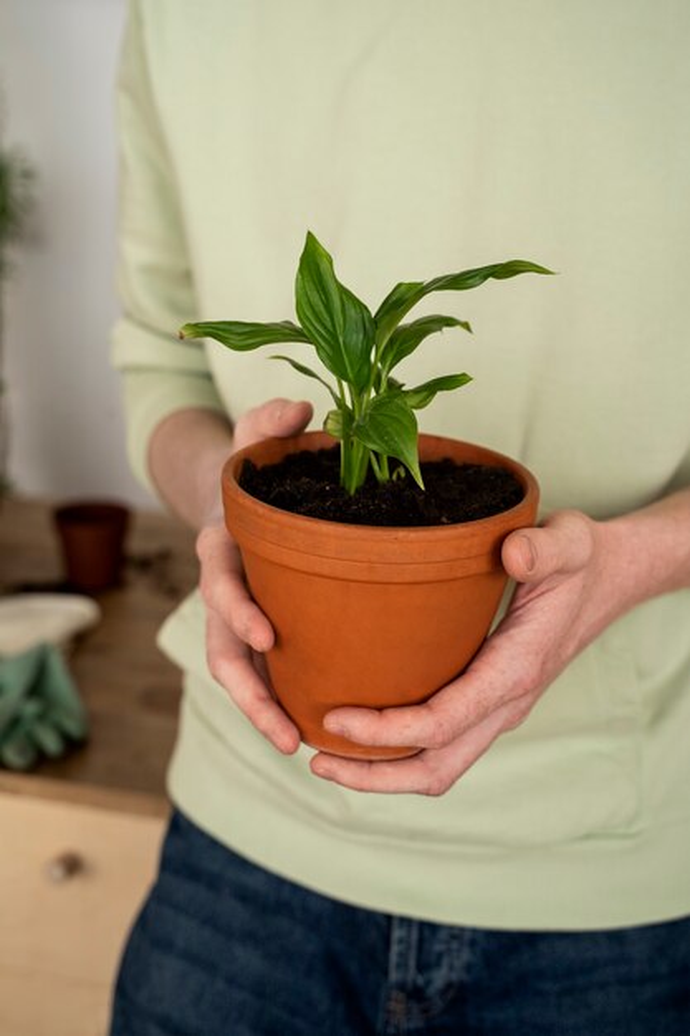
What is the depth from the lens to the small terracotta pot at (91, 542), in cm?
145.3
